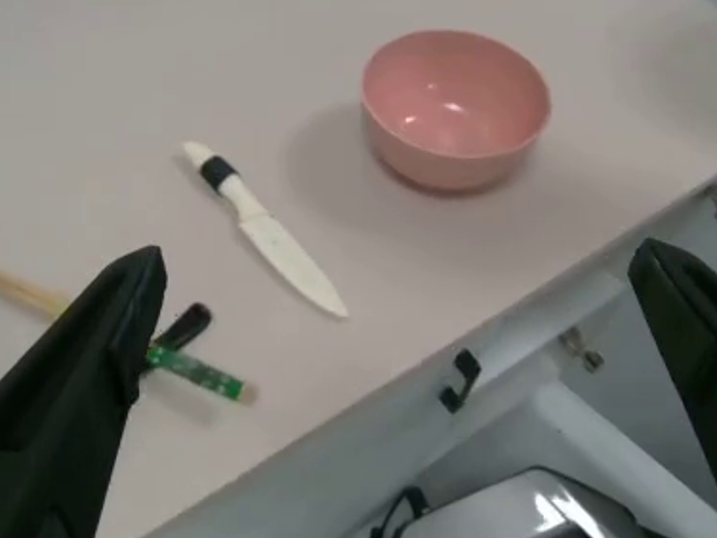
For the spot at column 40, row 310 and the spot at column 517, row 372, which is farther from the camera? Answer in a sentence.
Answer: Of the spot at column 40, row 310 and the spot at column 517, row 372, the more remote from the camera is the spot at column 517, row 372.
Compute the depth of the spot at column 708, row 46 in camera coordinates. Use centimetres. Answer in a sentence.
Answer: Judging by eye, the spot at column 708, row 46 is 66.3 cm from the camera.
Could you estimate how far the spot at column 52, row 153 is from the camera (centimetres)? Answer in a sentence.
Answer: The estimated depth of the spot at column 52, row 153 from the camera is 52.6 cm.
Depth-wise, how much farther is the spot at column 565, row 308 than the spot at column 319, row 138 (centimetres)? Answer in a sentence.
Answer: Behind the spot at column 319, row 138, at a greater camera distance, sits the spot at column 565, row 308, by 32.8 cm.
How much distance separates the camera from the spot at column 277, row 371 (centimetres)? Answer in a sentence.
Answer: The depth of the spot at column 277, row 371 is 41.7 cm.
what is distance between the spot at column 52, row 153 and the spot at column 40, row 310
Use centimetres. Answer in a sentence.
Answer: The spot at column 40, row 310 lies at a distance from the spot at column 52, row 153 of about 15.7 cm.
Determine the distance from the spot at column 708, row 46 to the spot at column 277, row 371. Use centimetres. Answer in a sentence.
Answer: The distance separating the spot at column 708, row 46 and the spot at column 277, row 371 is roughly 57.4 cm.
Estimate, in the real 3D scene, the distance from the spot at column 319, row 138 to the spot at column 517, row 372. Use centimetres. Answer in a sentence.
Answer: The actual distance between the spot at column 319, row 138 and the spot at column 517, row 372 is close to 70.1 cm.
